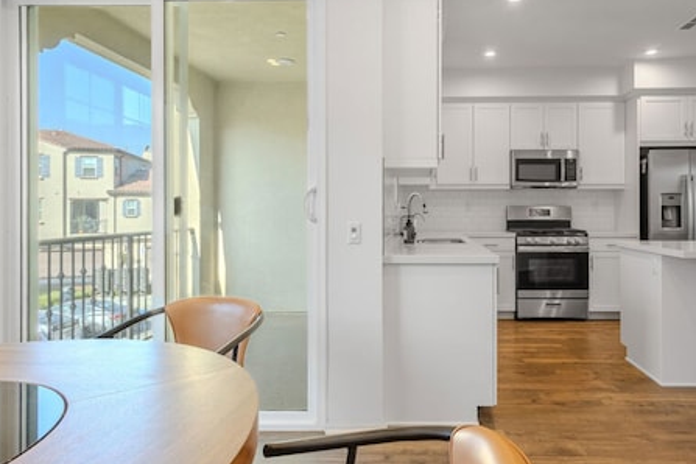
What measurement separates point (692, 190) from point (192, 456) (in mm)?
5635

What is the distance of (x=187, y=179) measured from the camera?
2.87 metres

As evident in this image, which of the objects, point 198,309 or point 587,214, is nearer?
point 198,309

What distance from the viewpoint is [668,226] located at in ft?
16.7

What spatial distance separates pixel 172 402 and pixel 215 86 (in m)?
2.10

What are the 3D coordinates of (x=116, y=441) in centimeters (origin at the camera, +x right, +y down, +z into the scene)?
(-38, 35, 92)

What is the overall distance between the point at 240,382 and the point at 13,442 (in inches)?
16.0

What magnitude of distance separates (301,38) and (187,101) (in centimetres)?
70

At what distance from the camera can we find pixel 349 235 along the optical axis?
8.80 feet

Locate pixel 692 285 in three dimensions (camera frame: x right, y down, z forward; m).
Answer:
(2.20, 0.35, 3.13)

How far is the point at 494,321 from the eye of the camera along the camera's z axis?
2674 mm

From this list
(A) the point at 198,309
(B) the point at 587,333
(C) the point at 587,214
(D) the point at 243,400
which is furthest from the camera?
(C) the point at 587,214

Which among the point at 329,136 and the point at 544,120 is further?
the point at 544,120

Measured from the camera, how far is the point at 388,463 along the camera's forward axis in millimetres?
2377

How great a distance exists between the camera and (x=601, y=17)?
393cm

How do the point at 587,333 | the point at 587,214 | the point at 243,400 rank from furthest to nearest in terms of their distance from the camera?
the point at 587,214
the point at 587,333
the point at 243,400

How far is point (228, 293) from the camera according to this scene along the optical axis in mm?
2919

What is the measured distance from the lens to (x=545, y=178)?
17.9 feet

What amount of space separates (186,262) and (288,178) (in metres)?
0.71

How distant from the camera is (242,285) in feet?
9.53

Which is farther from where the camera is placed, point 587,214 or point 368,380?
point 587,214

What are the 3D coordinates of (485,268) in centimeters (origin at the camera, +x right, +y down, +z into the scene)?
(72, 19, 265)

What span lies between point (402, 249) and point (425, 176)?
514 mm
